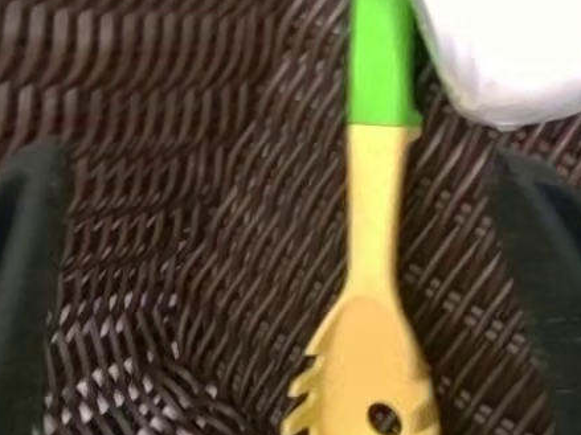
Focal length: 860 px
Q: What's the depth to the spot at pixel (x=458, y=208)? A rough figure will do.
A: 8 inches
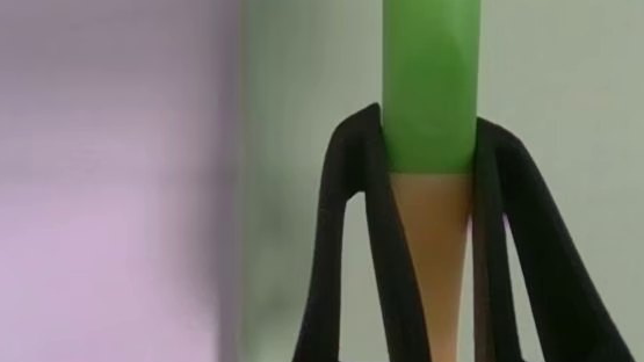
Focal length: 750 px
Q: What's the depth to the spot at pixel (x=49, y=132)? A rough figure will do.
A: 8 inches
